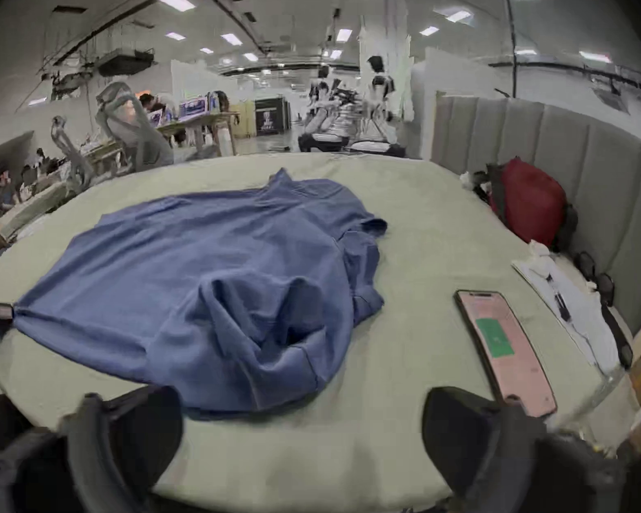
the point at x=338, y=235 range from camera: 328 mm
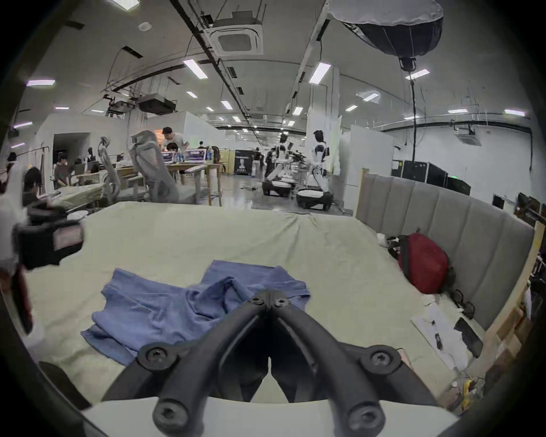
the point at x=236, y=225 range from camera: 804 mm
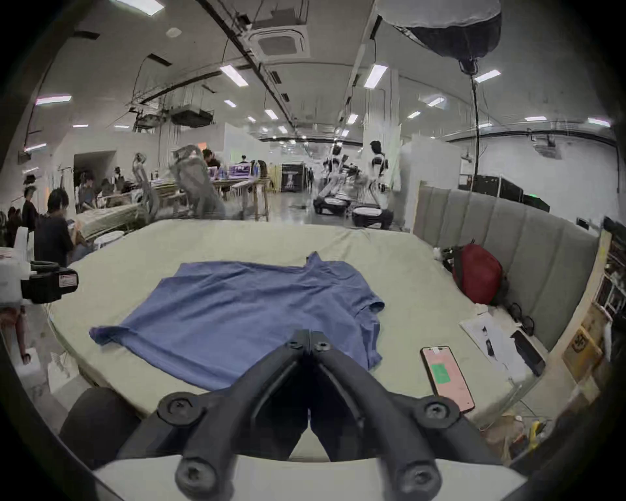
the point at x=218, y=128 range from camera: 5506 mm
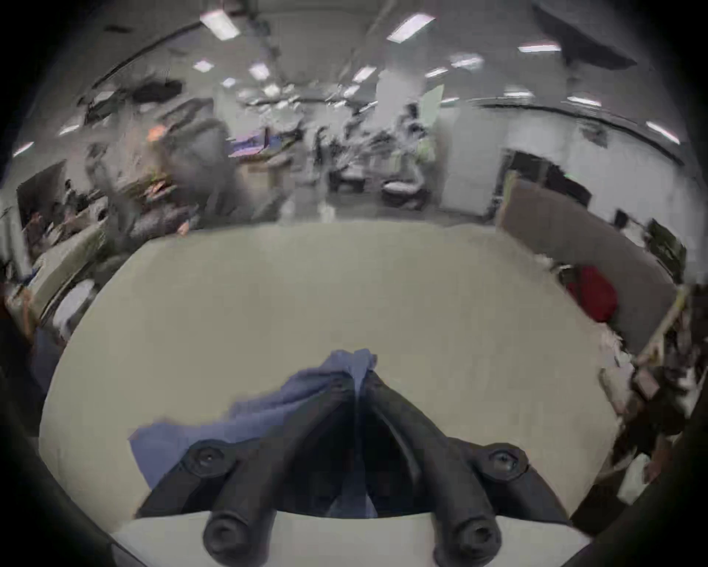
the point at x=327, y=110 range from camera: 5175 mm
